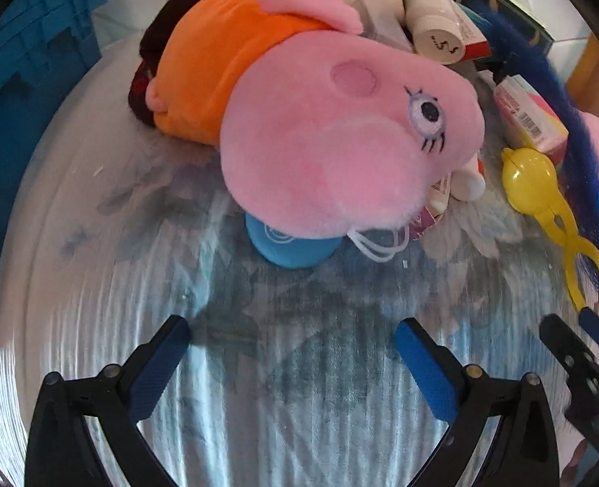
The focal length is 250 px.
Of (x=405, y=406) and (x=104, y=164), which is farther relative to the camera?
(x=104, y=164)

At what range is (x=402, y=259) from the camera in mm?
106

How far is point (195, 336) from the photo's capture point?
0.089 metres

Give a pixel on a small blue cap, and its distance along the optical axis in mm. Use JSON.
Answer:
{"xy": [291, 249], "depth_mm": 98}

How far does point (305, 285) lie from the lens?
99 mm

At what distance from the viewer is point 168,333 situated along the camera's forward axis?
75 mm

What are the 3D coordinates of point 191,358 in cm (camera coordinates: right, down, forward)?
(-4.3, 4.7, 8.6)

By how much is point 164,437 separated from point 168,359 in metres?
0.046

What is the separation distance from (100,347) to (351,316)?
0.118 metres

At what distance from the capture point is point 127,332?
0.086 metres

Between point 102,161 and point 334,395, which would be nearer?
point 334,395

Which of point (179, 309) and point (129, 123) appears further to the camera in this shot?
point (129, 123)

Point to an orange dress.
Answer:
(205, 62)

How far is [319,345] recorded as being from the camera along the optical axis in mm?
91

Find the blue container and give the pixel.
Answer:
[29,76]

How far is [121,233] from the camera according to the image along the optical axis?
0.341ft

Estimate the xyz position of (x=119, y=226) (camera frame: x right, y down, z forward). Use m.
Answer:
(-0.095, -0.009, 0.105)

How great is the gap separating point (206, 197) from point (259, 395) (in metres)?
0.092

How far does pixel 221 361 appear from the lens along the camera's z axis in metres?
0.086

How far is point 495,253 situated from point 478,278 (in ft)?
0.079
